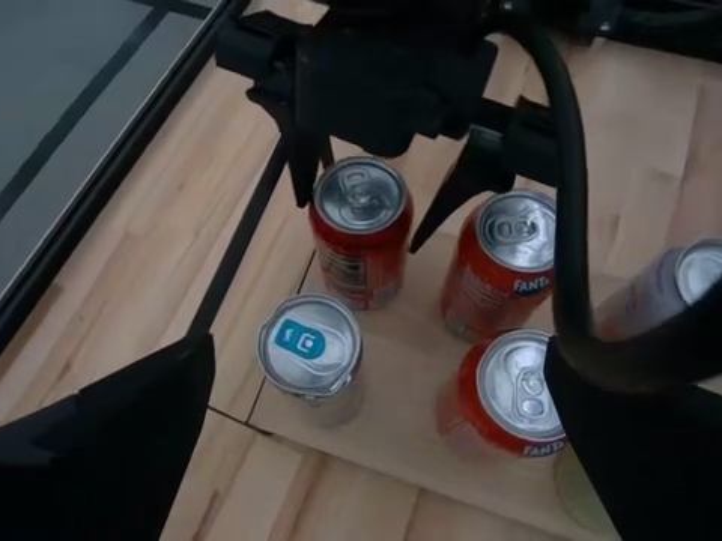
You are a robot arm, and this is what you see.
**Suppose a light puff of air blows the orange can at (495,406) slightly toward the camera's right. Do the orange can at (495,406) and the red can at (361,208) end up closer together or further apart?**
further apart

**Should the camera pan right to bring the orange can at (495,406) to the centre of the shot?**
yes

